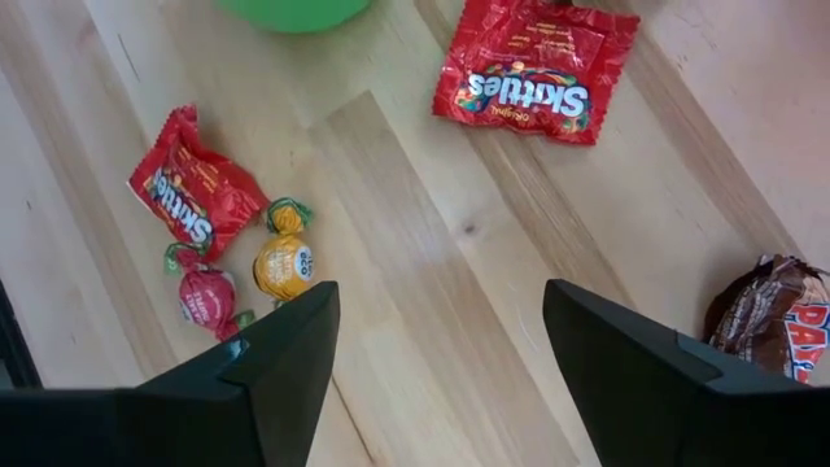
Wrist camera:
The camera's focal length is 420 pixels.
What is the vertical displacement of the dark brown candy bar from the gripper axis in the gripper frame? Tell me briefly.
Looks like 3.7 centimetres down.
How far to the left or right of where the gripper is pointing is the dark brown candy bar? Tell me briefly.
Looks like 13.4 centimetres to the right.
Along the line the hand is pointing, how far ahead of the fingertips does the dark brown candy bar lie? Tell me briefly.
The dark brown candy bar: 5.2 centimetres.
